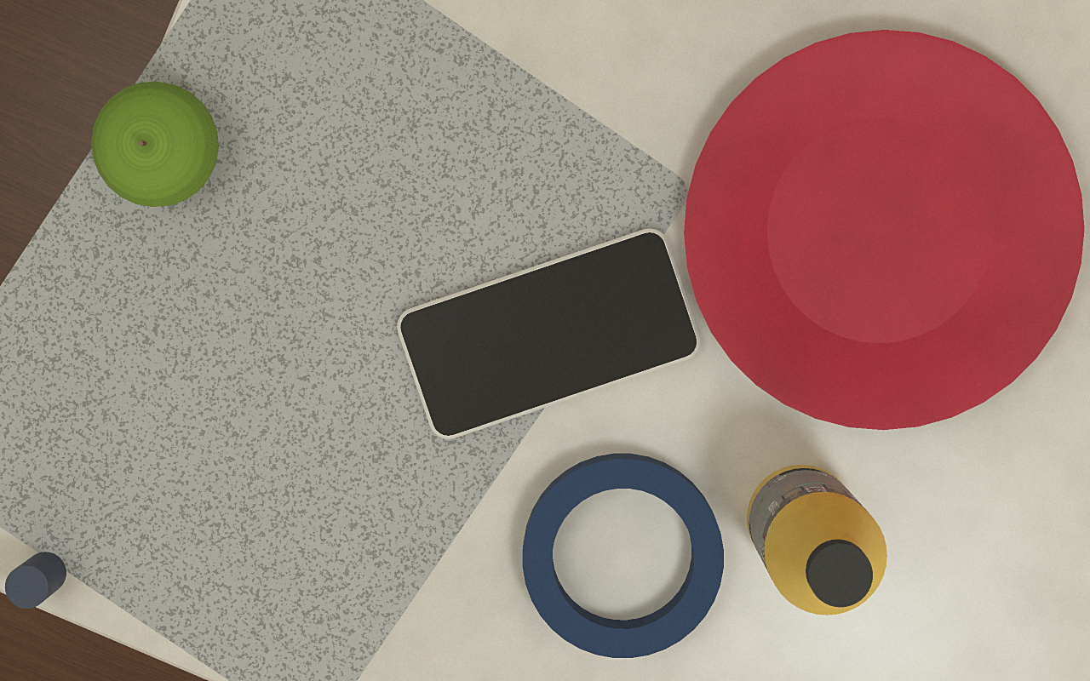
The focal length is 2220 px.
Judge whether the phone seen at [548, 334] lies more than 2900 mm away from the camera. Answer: No.
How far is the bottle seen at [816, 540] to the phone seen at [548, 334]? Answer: It comes to 211 mm.
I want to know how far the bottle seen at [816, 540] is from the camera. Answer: Approximately 1058 mm.
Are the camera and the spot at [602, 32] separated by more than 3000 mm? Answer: No.
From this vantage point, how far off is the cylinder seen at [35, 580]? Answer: About 1172 mm.
